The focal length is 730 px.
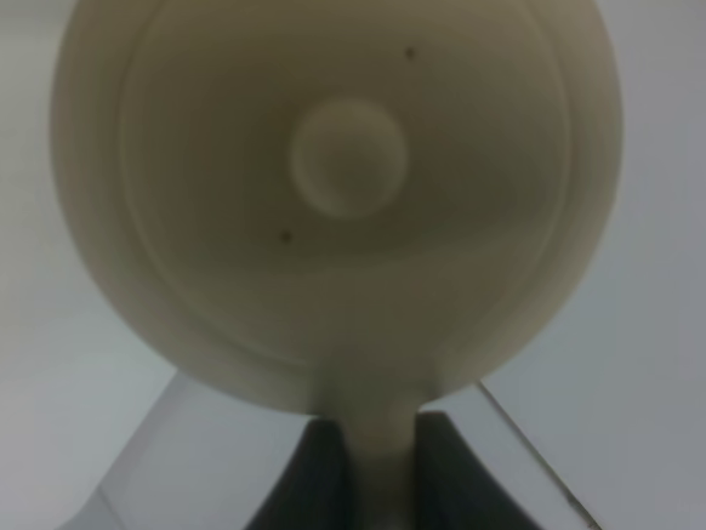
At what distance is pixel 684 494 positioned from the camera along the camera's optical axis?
0.300 meters

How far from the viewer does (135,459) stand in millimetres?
526

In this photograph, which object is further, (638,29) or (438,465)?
(638,29)

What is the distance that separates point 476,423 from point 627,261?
0.108 metres

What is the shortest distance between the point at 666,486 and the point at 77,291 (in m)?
0.255

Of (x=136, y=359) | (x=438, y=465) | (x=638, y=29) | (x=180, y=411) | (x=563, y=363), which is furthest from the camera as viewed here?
(x=180, y=411)

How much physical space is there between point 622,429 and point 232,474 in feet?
0.837

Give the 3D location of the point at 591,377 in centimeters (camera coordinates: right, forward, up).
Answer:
(10.0, 31.1, -4.7)

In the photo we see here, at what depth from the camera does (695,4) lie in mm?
253

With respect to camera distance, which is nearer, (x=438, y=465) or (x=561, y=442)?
(x=438, y=465)

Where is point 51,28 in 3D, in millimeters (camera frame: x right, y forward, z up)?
(-77, 188, 60)

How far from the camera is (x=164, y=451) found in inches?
19.86

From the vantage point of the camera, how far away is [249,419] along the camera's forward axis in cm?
44.7

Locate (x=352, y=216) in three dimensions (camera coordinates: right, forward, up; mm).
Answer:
(0, 152, 10)

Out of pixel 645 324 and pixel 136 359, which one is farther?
pixel 136 359

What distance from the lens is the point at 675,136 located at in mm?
270

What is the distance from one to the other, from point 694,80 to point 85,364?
296 mm

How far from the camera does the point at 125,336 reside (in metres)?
0.370

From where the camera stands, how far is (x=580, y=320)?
0.308 m

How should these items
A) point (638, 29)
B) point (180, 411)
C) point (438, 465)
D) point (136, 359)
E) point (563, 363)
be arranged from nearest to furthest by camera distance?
point (438, 465) < point (638, 29) < point (563, 363) < point (136, 359) < point (180, 411)

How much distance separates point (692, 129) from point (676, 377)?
96 millimetres

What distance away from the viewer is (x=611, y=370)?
12.01 inches
